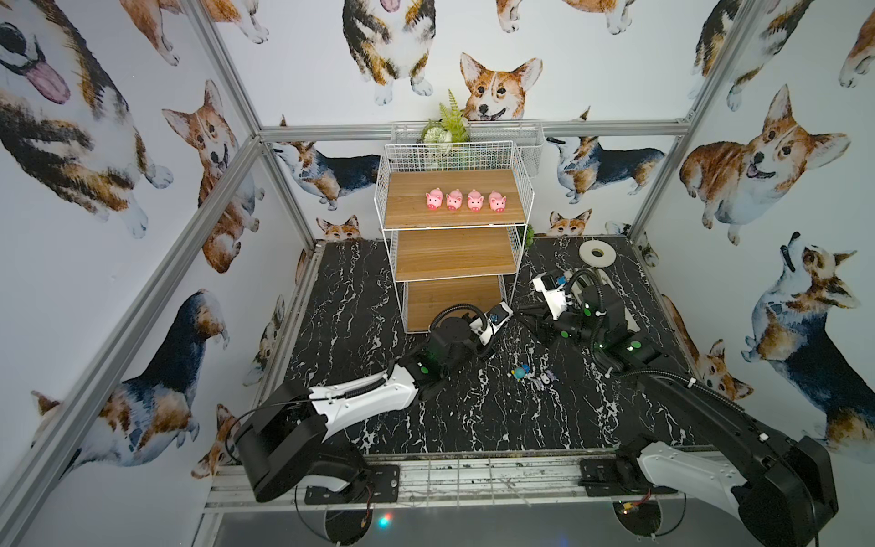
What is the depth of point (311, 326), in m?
1.018
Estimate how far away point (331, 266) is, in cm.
117.4
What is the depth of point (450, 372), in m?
0.645
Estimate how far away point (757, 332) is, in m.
0.775
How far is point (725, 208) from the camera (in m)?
0.865
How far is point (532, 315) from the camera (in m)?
0.701
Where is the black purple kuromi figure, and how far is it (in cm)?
(546, 378), 87.9 cm
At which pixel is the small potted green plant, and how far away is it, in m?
(530, 232), 1.053 m
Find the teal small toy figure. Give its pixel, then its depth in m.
(519, 373), 0.899 m
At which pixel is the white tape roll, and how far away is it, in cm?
(594, 252), 119.9 cm
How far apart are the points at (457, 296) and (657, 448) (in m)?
0.615
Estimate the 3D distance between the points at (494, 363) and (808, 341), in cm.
65.6
